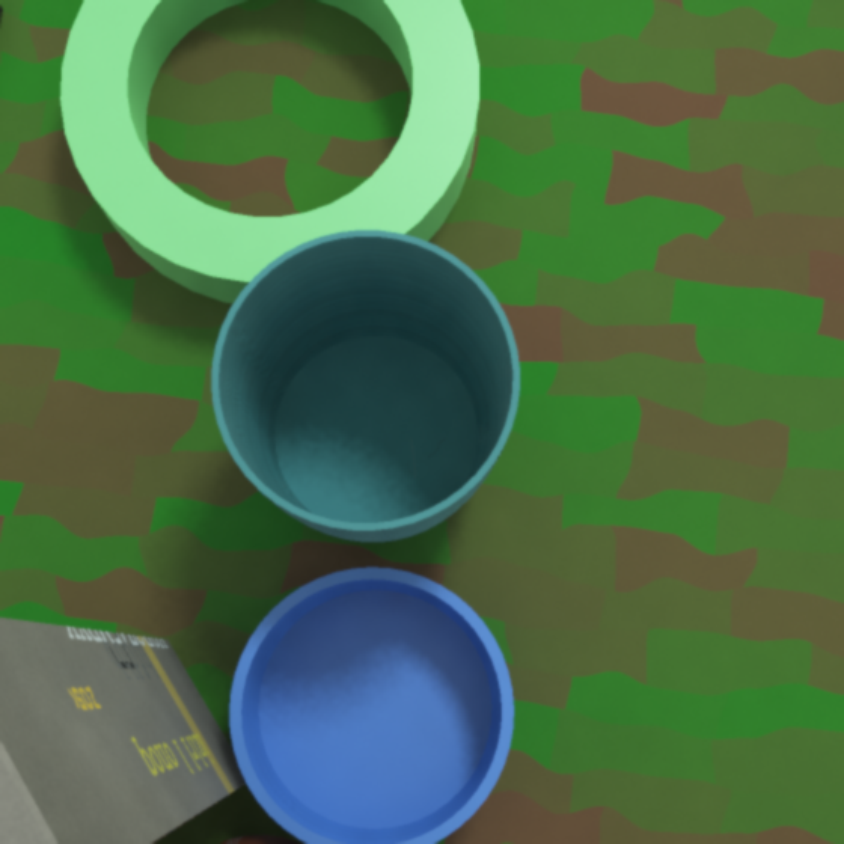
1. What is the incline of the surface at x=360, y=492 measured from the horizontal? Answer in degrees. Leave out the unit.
0
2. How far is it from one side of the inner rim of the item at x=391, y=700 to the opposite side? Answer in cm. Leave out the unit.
6.2
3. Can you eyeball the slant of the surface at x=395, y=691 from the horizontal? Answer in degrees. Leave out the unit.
0
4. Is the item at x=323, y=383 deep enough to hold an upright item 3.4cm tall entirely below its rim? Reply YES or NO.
YES.
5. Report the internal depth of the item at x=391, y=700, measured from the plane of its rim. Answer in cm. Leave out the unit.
2.4
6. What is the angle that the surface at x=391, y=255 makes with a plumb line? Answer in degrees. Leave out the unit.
1
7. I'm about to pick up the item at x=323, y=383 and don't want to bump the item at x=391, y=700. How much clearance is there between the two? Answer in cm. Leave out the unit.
0.6
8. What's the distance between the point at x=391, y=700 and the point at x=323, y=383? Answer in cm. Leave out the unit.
8.6
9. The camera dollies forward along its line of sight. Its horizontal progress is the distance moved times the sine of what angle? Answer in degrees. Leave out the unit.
11
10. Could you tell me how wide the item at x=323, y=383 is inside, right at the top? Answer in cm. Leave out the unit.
6.4
